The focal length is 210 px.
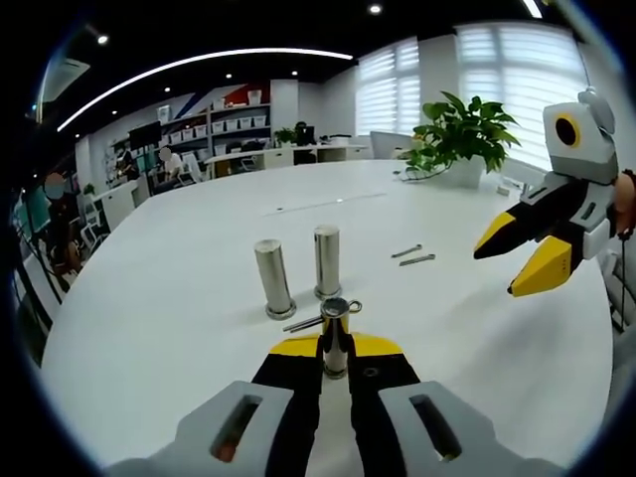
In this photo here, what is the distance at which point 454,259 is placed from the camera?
0.771ft

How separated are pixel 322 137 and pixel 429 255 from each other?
4.08 metres

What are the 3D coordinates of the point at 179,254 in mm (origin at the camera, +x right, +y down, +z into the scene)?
(-222, 20, 250)

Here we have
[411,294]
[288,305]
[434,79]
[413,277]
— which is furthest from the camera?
[434,79]

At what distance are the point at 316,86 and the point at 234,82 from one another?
2.29 meters

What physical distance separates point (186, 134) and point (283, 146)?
294.2cm

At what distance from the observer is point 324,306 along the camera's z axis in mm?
99

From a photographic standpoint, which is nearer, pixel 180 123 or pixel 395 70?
pixel 395 70

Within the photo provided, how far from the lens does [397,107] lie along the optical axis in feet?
9.36

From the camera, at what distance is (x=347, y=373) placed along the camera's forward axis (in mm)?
117

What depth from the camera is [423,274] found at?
0.21 m

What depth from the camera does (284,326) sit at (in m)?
0.16

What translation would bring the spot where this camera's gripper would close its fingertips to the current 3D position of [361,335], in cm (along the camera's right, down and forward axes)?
(1.2, -1.1, -1.8)

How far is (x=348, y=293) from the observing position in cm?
19.2

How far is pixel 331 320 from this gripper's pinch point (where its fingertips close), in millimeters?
31

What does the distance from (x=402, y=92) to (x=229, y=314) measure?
3.73 meters

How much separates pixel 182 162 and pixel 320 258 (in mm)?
4643

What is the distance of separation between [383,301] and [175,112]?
237.69 inches

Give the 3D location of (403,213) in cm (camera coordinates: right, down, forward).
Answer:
(13.7, -5.3, 37.4)

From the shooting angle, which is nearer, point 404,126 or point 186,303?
point 186,303

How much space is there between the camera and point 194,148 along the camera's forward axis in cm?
387.4

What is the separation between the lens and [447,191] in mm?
557

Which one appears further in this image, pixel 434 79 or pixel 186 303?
pixel 434 79

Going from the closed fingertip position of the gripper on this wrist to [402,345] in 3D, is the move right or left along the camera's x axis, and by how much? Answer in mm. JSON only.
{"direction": "right", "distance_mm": 51}

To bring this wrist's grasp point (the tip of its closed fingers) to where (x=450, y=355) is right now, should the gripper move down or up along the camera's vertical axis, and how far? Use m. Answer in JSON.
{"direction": "down", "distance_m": 0.027}

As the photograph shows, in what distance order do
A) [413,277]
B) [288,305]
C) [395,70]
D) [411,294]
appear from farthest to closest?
[395,70] → [413,277] → [411,294] → [288,305]

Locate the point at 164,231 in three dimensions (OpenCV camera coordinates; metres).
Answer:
(-0.334, -0.020, 0.325)
